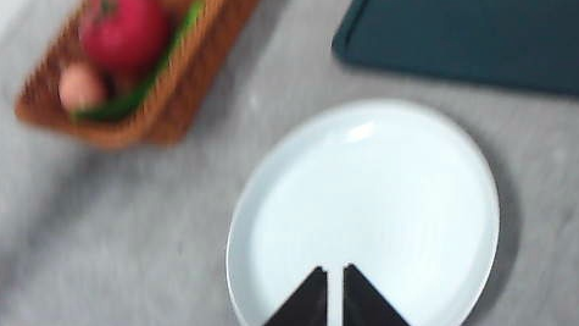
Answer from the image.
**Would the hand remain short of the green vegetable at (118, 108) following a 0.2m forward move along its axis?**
yes

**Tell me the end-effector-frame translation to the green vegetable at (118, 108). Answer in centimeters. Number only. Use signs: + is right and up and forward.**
[-18.7, -6.6, 35.9]

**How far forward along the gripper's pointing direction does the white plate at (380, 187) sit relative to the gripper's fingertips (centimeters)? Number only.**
23.5

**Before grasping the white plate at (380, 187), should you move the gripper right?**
yes

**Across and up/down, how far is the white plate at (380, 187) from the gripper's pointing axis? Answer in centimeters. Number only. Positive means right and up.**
[3.2, -8.5]

